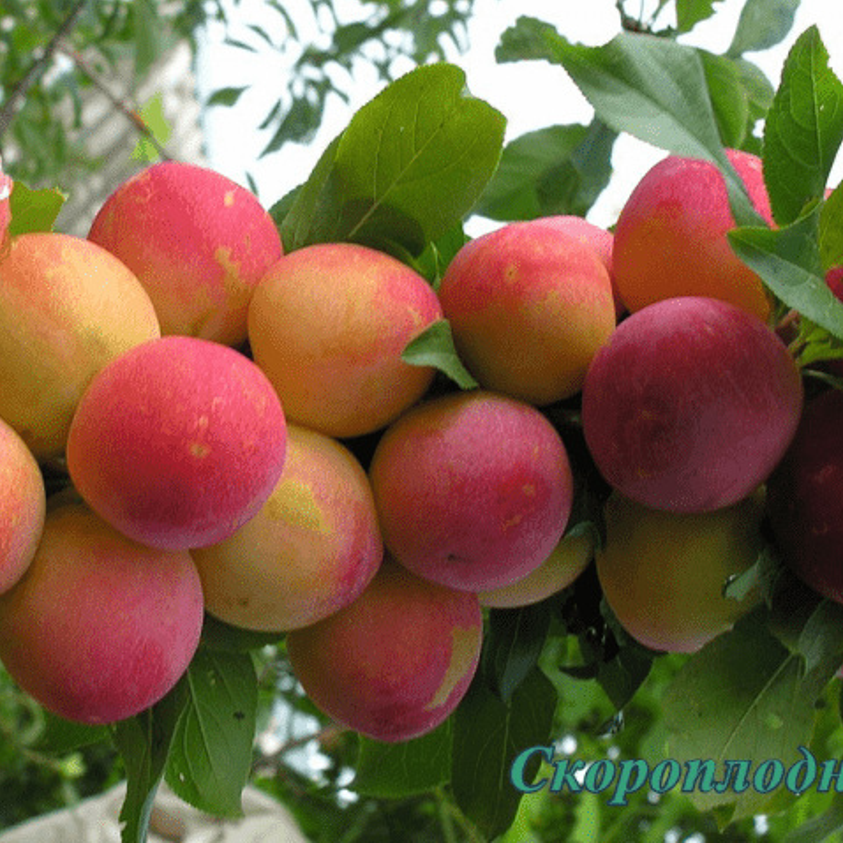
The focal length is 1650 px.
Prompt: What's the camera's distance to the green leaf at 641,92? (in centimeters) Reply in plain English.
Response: The green leaf at 641,92 sits 28.0 centimeters from the camera.

